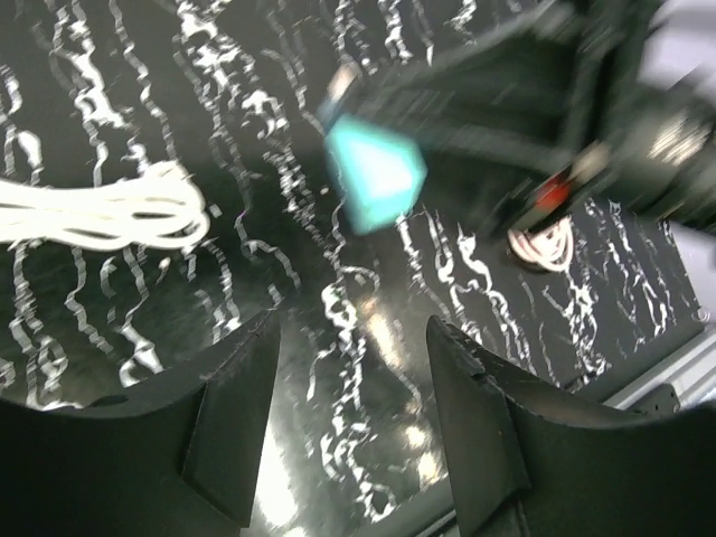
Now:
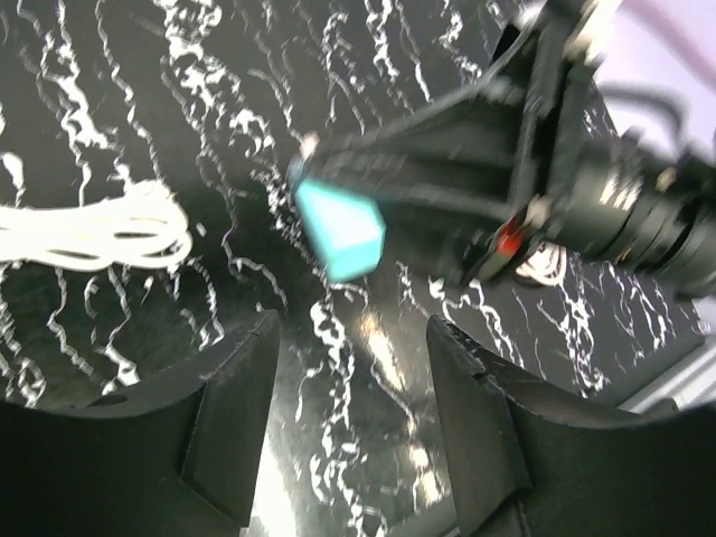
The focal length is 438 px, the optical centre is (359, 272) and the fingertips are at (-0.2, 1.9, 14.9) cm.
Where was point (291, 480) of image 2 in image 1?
[302, 458]
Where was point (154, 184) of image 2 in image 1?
[170, 164]
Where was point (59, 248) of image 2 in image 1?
[77, 228]
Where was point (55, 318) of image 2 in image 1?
[74, 297]
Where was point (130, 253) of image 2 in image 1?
[146, 233]
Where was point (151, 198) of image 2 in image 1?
[167, 179]
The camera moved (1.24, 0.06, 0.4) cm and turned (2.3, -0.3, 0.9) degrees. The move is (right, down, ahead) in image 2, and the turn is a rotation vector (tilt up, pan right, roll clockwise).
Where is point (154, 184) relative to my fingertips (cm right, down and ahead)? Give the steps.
In image 1: (170, 164)
Lens distortion: small
With the camera's turn undone = (170, 164) rotated by (-2.3, 0.3, -0.9) degrees = (173, 186)
Parallax in x = 173 − 154 = 19 px
Pixels from centre = 173 − 359 = -186 px
Depth = (focal length × move right − pixels from centre × move ahead) ÷ parallax = (438 × 1.24 − (-186) × 0.4) ÷ 19 = (543.12 − (-74.4)) ÷ 19 = 617.52 ÷ 19 = 32.5 cm
Right of the camera = (x − centre x) × depth ÷ focal length = (154 − 359) × 32.5 ÷ 438 = -15.2 cm
Down from the camera = (y − centre y) × depth ÷ focal length = (184 − 272) × 32.5 ÷ 438 = -6.5 cm
From the fingertips = (right, down, depth) − fingertips = (-15.2, -6.5, 32.5) − (-0.2, 1.9, 14.9) = (-15.0, -8.4, 17.6) cm
Between the fingers? no
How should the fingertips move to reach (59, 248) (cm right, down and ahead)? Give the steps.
In image 1: (77, 228)
Lens distortion: small
With the camera's turn undone = (77, 228) rotated by (-2.3, 0.3, -0.9) degrees = (81, 250)
Parallax in x = 81 − 59 = 22 px
Pixels from centre = 81 − 359 = -278 px
Depth = (focal length × move right − pixels from centre × move ahead) ÷ parallax = (438 × 1.24 − (-278) × 0.4) ÷ 22 = (543.12 − (-111.2)) ÷ 22 = 654.32 ÷ 22 = 29.7 cm
Right of the camera ≈ -20.6 cm
Down from the camera ≈ -1.6 cm
From the fingertips = (right, down, depth) − fingertips = (-20.6, -1.6, 29.7) − (-0.2, 1.9, 14.9) = (-20.4, -3.5, 14.8) cm
Between the fingers? no
